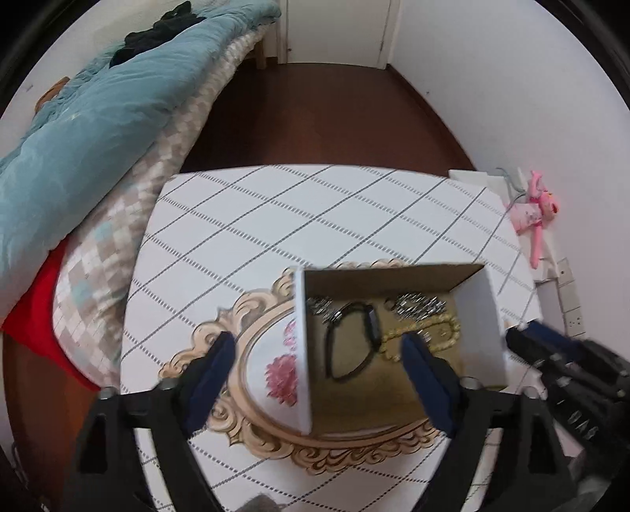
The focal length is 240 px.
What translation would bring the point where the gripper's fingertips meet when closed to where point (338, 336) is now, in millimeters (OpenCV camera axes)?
(21, 29, 88)

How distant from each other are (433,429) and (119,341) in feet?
1.239

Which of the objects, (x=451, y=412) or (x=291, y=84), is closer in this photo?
(x=451, y=412)

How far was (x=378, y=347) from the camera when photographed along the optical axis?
212 millimetres

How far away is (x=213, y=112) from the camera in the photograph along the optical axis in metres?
1.068

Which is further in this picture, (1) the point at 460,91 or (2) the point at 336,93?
(2) the point at 336,93

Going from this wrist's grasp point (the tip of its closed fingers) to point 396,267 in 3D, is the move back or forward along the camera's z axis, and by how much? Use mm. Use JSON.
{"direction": "forward", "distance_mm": 46}

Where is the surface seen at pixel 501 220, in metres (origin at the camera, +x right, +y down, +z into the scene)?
(0.298, -0.076, 0.300)

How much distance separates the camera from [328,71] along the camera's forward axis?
138.3 cm

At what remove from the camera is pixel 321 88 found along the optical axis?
1.228m

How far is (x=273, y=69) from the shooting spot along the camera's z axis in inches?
53.91

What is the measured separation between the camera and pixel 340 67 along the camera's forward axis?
4.763 ft

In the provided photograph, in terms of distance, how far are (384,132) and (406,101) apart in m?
0.540

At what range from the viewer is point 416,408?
16.4 cm

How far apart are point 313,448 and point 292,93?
1574mm

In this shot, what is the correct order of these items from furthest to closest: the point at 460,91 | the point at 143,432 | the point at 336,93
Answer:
1. the point at 336,93
2. the point at 460,91
3. the point at 143,432

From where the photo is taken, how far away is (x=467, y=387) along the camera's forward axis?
2.62 inches

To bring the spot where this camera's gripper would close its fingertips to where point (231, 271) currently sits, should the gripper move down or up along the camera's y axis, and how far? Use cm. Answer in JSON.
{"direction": "up", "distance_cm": 3.1}

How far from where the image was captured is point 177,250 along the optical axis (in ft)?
0.810

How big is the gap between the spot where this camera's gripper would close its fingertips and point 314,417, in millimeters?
101

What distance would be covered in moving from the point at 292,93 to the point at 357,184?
51.59 inches

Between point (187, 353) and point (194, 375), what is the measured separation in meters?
0.159

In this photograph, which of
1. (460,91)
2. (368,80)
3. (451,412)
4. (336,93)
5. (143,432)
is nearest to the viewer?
(451,412)

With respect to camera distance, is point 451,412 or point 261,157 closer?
point 451,412

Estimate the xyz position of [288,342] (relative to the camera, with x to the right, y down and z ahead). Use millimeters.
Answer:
(-26, 69, 216)

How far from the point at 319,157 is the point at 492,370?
0.956 meters

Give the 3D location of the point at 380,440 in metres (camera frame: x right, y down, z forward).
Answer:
(0.060, 0.163, 0.179)
